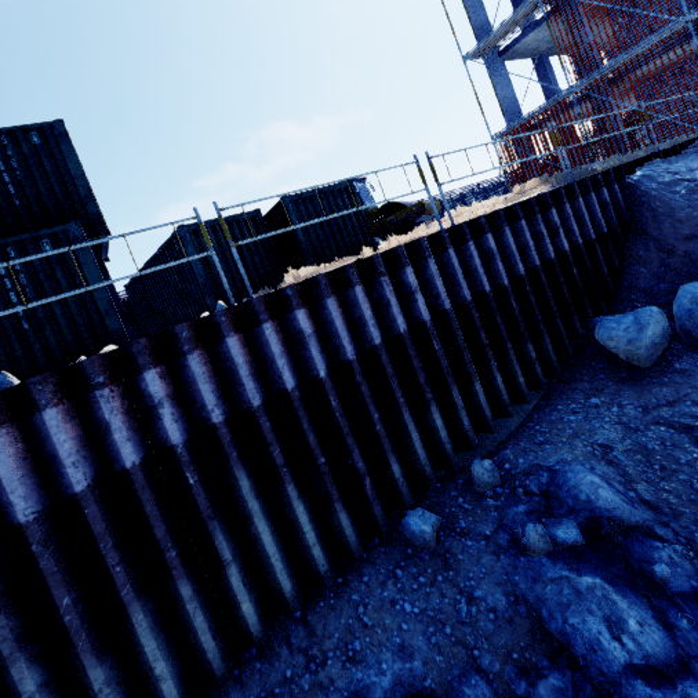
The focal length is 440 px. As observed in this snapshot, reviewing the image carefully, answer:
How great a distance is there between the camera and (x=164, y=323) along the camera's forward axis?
531 inches

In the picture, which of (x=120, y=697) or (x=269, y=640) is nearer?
(x=120, y=697)

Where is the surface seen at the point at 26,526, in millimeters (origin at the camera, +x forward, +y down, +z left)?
(4104, 1672, 3067)

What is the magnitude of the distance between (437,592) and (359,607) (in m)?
0.94

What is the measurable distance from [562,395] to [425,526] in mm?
3597

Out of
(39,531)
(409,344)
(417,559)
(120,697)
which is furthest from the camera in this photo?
(409,344)

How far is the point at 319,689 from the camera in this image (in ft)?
15.7

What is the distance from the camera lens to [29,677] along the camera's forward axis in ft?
13.3

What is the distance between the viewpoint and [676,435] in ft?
20.9

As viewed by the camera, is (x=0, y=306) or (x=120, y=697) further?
(x=0, y=306)

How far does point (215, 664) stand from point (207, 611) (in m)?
0.53

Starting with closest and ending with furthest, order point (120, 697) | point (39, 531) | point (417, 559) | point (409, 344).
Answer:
1. point (39, 531)
2. point (120, 697)
3. point (417, 559)
4. point (409, 344)

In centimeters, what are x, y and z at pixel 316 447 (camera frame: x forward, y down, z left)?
(575, 125, 44)

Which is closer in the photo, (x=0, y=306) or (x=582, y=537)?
(x=582, y=537)

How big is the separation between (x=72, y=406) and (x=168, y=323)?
367 inches

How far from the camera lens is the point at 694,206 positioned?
31.5 feet

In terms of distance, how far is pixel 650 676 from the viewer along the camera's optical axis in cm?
439

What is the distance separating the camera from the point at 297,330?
5.78m

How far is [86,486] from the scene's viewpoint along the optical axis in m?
4.38

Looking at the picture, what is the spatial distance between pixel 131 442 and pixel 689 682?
5.63m

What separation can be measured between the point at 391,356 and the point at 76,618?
475cm

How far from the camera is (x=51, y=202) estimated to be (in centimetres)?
857

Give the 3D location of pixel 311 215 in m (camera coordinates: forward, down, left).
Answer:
(12.13, -3.77, 1.09)
